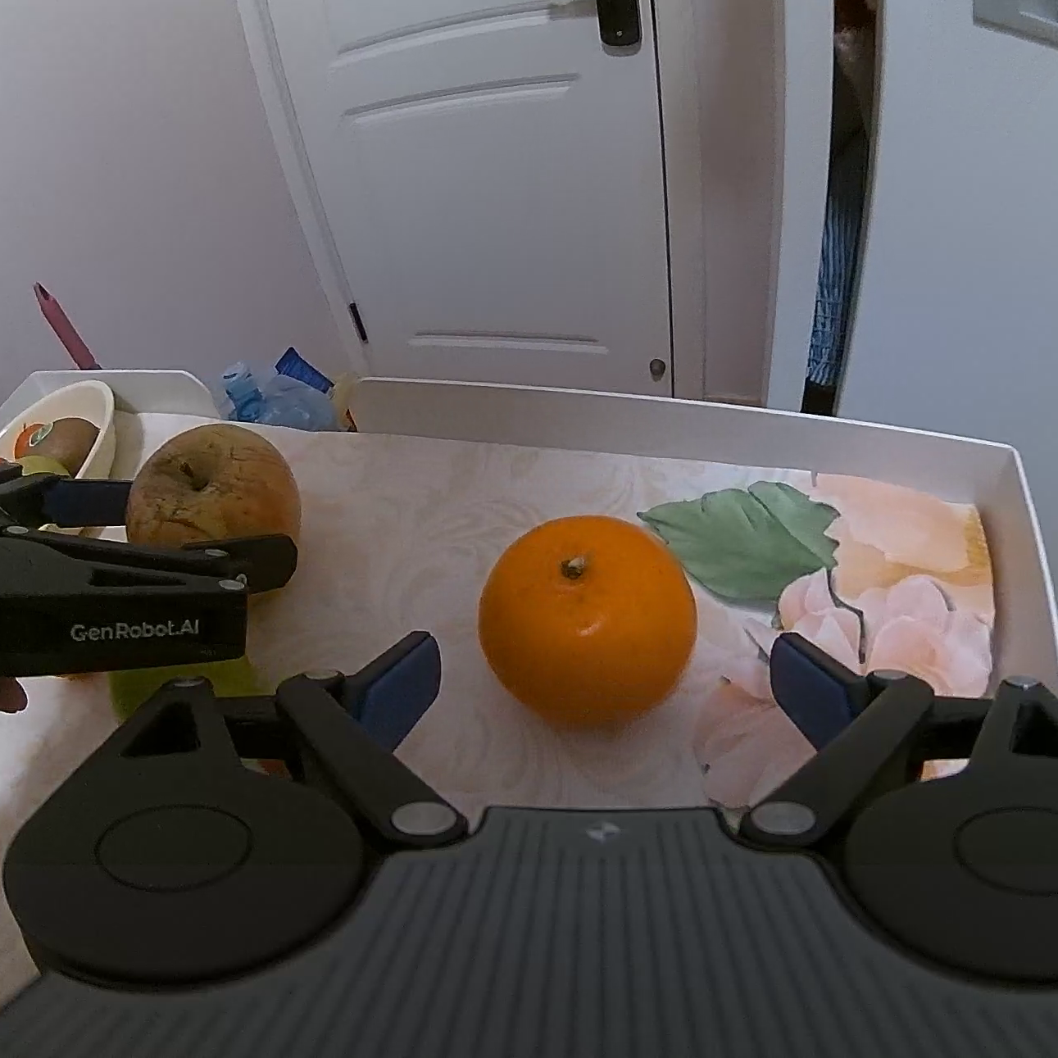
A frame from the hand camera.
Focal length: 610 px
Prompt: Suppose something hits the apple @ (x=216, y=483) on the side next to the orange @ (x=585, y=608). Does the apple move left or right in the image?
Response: Left

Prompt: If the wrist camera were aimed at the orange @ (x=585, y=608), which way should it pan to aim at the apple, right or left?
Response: Left

